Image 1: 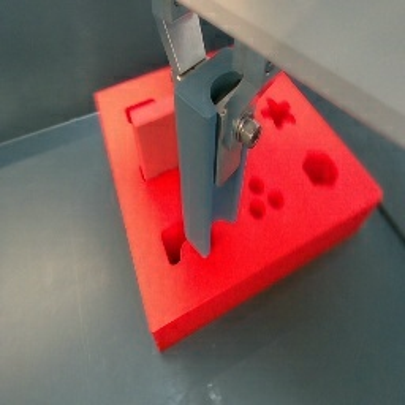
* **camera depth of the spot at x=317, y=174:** 266 mm
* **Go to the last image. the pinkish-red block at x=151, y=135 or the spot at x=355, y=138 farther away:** The spot at x=355, y=138
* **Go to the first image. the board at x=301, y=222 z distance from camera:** 216 mm
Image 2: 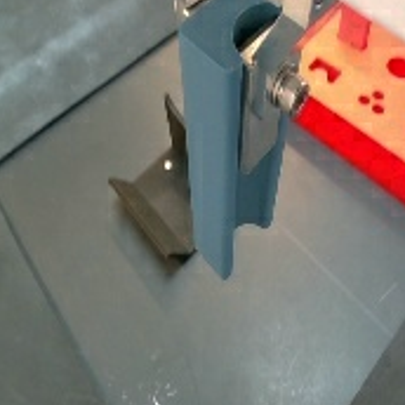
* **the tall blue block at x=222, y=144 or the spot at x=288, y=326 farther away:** The spot at x=288, y=326
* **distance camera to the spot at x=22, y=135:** 561 mm
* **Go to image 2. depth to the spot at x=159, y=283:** 433 mm
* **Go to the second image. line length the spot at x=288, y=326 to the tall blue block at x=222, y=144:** 299 mm
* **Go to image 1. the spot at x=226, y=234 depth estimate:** 210 mm
